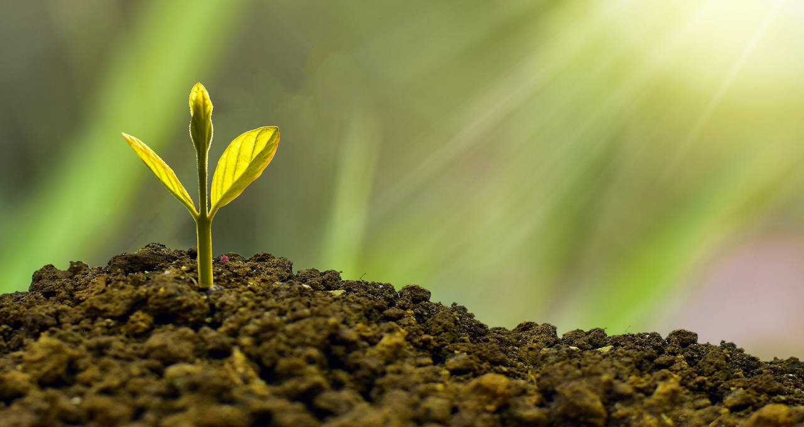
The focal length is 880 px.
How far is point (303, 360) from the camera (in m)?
0.252
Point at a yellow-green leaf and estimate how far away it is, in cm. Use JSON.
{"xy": [242, 164], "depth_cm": 30.7}
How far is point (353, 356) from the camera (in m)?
0.264
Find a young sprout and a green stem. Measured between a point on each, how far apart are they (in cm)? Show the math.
Young sprout: pixel (224, 174), depth ~ 30.8 cm
Green stem: pixel (203, 226), depth ~ 30.1 cm
Gap across the image ~ 1.9 cm
Depth gap = 30.8 - 30.1 = 0.7 cm
Distance = sqrt(gap across the image**2 + depth gap**2) = sqrt(1.9**2 + 0.7**2) = 2.0 cm
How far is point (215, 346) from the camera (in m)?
0.258
